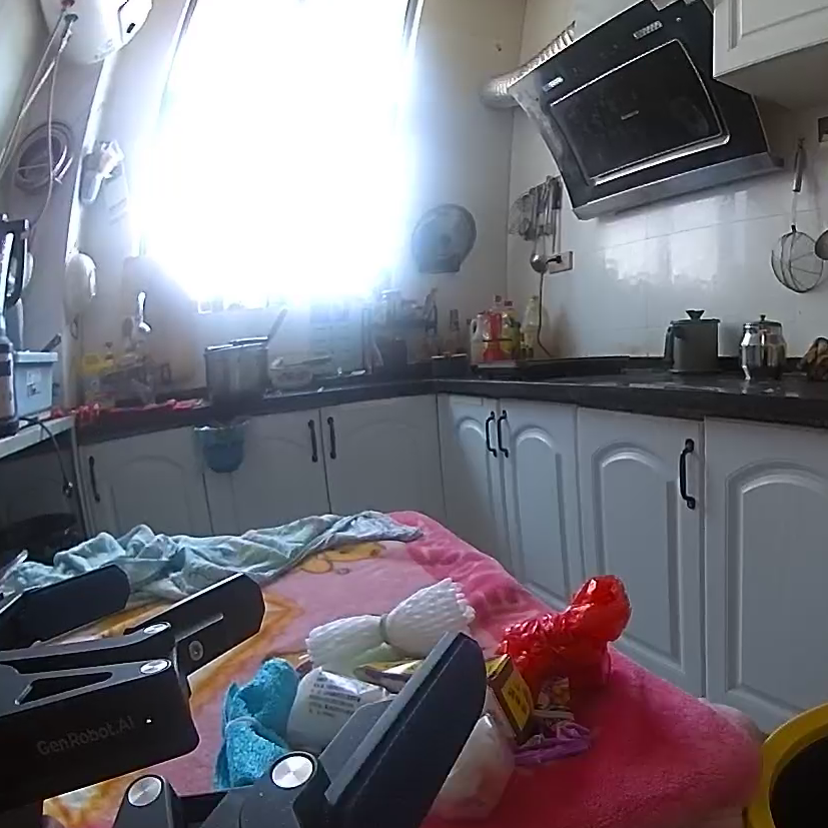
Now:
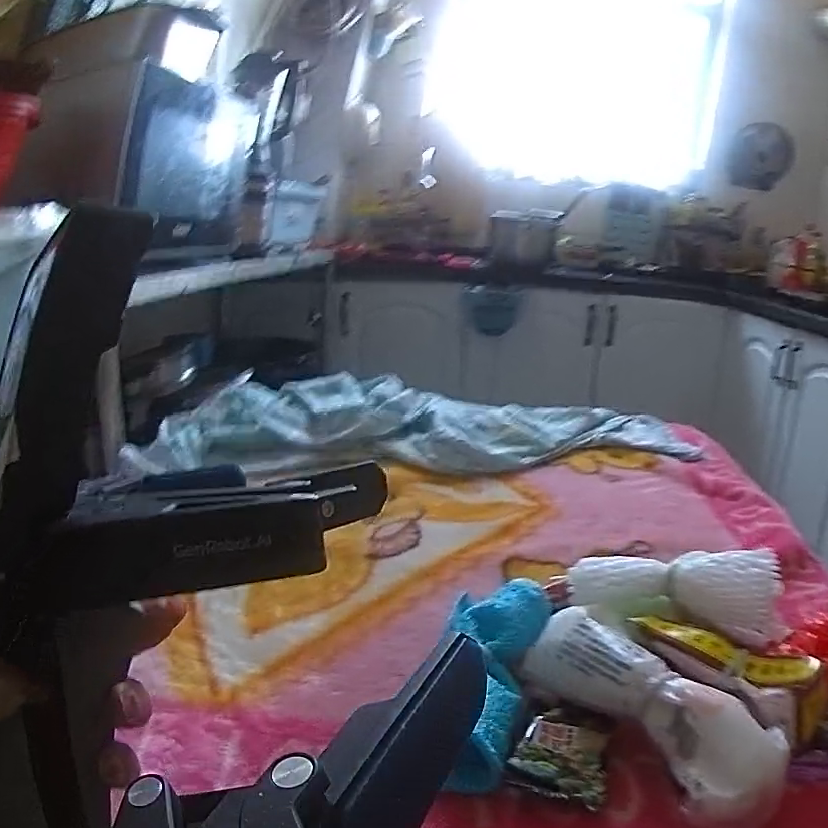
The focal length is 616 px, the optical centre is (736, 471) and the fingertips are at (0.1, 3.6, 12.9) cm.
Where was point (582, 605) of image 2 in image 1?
[319, 665]
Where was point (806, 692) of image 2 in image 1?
[501, 683]
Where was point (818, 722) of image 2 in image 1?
[529, 711]
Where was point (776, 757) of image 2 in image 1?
[488, 742]
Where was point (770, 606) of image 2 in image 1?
[467, 628]
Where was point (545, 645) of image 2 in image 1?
[299, 705]
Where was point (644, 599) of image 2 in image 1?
[369, 650]
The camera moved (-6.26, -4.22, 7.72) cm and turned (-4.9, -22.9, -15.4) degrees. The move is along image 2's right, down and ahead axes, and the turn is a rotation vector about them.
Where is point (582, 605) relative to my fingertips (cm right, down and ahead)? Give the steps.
Match in image 1: (319, 665)
Lens distortion: too large to triangulate
Depth ~ 36.8 cm
Right of the camera ~ -9.6 cm
Down from the camera ~ 8.3 cm
From the fingertips = (right, down, depth) - fingertips = (-9.6, 8.3, 36.8) - (0.1, 3.6, 12.9) = (-9.7, 4.7, 23.9) cm
Is that point where the fingertips would close? no
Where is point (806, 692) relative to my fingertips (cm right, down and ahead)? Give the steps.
Match in image 1: (501, 683)
Lens distortion: large, but it has little effect on this depth
Corrected for the turn = (501, 683) rotated by (4.9, 22.9, 15.4) degrees = (722, 580)
Disparity in y = 580 - 692 = -112 px
Pixels from centre = 580 - 471 = 109 px
Depth = (focal length * move down - pixels from centre * move ahead) / disparity = (616 * (-4.22) - 109 * 7.72) / (-112) = (-2599.52 - 841.48) / (-112) = -3441 / (-112) = 30.7 cm
Right of the camera ~ 3.7 cm
Down from the camera ~ 11.6 cm
From the fingertips = (right, down, depth) - fingertips = (3.7, 11.6, 30.7) - (0.1, 3.6, 12.9) = (3.6, 8.0, 17.8) cm
Is that point where the fingertips would close? no
